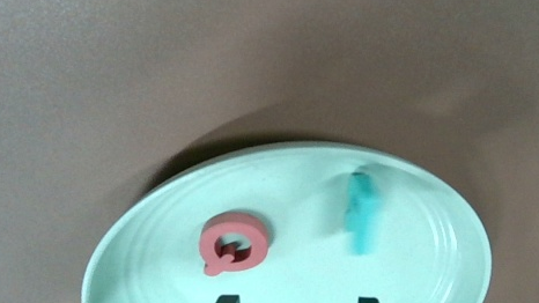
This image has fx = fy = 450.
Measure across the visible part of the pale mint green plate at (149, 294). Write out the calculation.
Physical span ≈ 18.9 cm
Opposite edges: (83, 301), (490, 255)
Span in pixels = √((490 - 83)² + (301 - 255)²) = 410 px
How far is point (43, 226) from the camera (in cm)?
20.6
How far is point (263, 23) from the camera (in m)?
0.17
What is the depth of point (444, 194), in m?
0.20
